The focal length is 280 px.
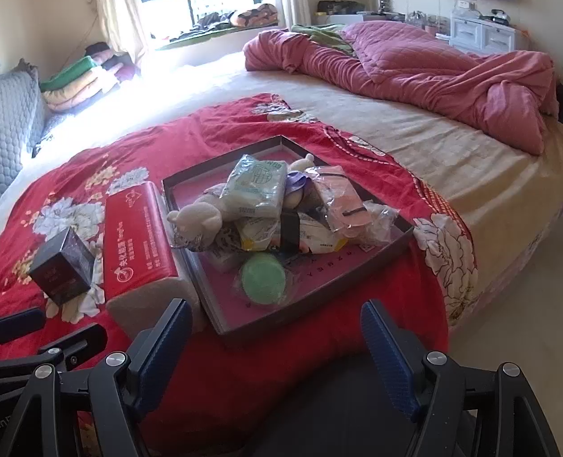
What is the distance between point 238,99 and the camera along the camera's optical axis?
0.80m

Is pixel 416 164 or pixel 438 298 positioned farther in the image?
pixel 416 164

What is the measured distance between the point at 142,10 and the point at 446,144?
2826mm

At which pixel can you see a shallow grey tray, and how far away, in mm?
(230, 315), 255 mm

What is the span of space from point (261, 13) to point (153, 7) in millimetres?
1393

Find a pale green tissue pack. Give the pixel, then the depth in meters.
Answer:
(258, 187), 0.259 meters

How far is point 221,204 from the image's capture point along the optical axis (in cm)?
25.3

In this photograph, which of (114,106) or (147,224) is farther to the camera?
(114,106)

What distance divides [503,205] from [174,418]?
0.51 m

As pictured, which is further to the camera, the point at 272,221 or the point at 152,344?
the point at 272,221

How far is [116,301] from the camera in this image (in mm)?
185

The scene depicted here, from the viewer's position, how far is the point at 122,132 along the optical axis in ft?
2.53

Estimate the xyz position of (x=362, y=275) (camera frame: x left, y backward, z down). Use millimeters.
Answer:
(-79, -262, 47)

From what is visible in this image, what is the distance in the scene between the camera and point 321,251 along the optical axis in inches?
10.76

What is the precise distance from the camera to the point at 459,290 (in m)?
0.28

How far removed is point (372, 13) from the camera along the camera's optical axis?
2.06 meters

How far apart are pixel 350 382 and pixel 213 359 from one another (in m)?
0.12

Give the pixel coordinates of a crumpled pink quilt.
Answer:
(419, 71)

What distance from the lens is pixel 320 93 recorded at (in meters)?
0.76

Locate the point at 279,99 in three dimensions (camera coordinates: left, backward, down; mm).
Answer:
(5, -737, -370)
